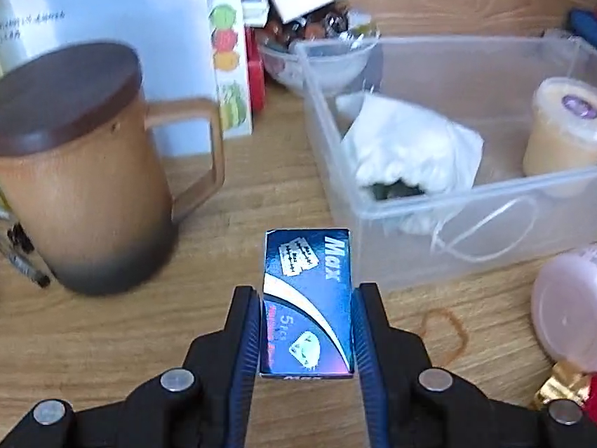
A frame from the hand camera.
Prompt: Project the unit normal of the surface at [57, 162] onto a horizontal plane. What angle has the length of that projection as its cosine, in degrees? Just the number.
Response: 5

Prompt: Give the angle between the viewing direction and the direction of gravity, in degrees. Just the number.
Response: 42

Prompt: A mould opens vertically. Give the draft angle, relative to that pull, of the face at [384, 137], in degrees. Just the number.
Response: 76

